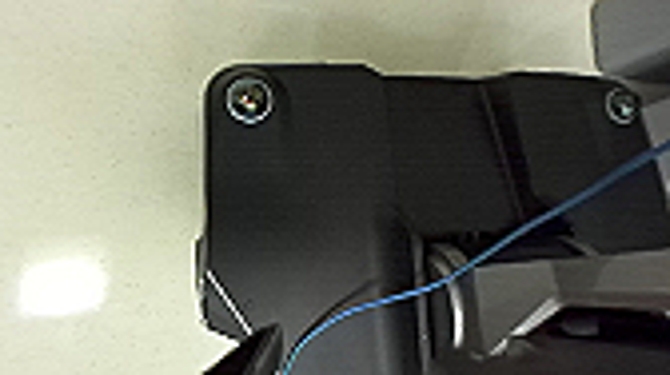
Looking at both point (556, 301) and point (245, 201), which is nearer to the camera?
point (556, 301)

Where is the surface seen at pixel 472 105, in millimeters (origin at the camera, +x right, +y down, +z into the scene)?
(209, -124, 549)

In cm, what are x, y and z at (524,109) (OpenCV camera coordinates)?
(27.0, -11.1, 51.5)

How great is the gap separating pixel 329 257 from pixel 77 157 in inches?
21.13

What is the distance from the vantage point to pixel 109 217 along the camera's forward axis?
65.3cm

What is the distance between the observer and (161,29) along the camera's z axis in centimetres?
70.8

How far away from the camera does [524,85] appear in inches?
20.68

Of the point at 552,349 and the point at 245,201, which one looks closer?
the point at 552,349

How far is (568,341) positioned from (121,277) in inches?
26.41

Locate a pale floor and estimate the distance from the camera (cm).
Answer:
(97, 149), 66.2 cm

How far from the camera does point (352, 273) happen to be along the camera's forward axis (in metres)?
0.408

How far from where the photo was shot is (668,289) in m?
0.243

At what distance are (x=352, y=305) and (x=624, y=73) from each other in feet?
3.193

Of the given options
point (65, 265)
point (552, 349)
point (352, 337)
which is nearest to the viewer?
point (552, 349)

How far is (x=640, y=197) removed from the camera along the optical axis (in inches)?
20.71

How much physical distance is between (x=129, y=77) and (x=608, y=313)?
78.5 cm

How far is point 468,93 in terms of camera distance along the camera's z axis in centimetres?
55.5

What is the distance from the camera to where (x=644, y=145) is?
54.6 centimetres
